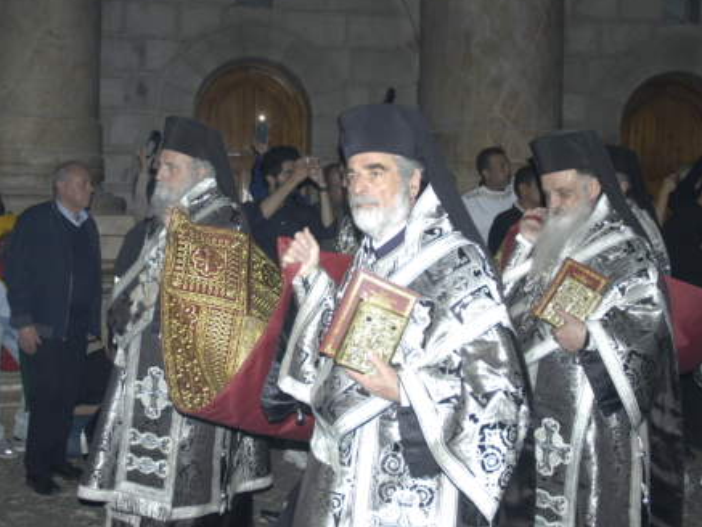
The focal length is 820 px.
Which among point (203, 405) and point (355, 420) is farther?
point (203, 405)

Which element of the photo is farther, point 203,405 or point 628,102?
point 628,102

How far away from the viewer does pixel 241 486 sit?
3.90 meters

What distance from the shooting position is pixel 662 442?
3.40 metres

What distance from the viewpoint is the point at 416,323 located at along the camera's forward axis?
240 centimetres

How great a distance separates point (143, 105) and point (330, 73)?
2128 mm

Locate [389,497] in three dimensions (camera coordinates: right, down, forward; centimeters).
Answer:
(11, 68, 237)

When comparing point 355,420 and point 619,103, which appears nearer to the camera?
point 355,420

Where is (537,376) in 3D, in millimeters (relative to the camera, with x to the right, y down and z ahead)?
(764, 465, 3363)

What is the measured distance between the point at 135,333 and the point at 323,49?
6421mm

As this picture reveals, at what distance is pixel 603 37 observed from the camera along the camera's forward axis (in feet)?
32.5

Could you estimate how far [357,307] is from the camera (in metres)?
2.26

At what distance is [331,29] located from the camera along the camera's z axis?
375 inches

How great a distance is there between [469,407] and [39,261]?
3.89 m

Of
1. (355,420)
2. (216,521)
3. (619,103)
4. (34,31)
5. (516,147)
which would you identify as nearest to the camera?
(355,420)

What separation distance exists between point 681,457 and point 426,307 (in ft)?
5.47

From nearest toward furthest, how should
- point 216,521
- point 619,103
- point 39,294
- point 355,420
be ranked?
1. point 355,420
2. point 216,521
3. point 39,294
4. point 619,103

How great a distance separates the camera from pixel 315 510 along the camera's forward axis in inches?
97.3

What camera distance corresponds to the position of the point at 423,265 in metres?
2.42

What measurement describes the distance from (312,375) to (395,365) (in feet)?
1.27

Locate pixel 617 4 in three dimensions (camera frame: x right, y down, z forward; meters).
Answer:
(3.20, -3.11, 9.92)

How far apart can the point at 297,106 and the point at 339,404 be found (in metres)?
7.49

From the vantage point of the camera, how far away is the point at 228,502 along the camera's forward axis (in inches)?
151
